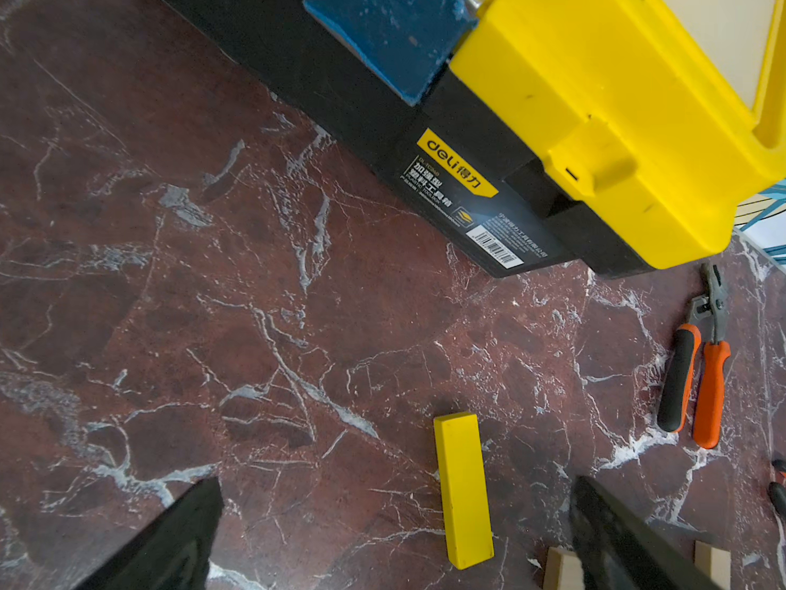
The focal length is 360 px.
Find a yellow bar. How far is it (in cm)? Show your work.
Location: (460, 453)
Edges: (441, 493), (485, 488)
Apparent size = √((485 - 441)² + (493 - 488)²) = 44 px
Real size ≈ 3.2 cm
Distance from the camera = focal length · real size / apparent size = 360 · 3.2 / 44 = 26.2 cm
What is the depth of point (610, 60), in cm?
12.8
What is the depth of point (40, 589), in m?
0.173
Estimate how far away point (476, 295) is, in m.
0.294
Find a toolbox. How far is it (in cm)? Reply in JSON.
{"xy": [573, 123], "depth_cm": 14.0}
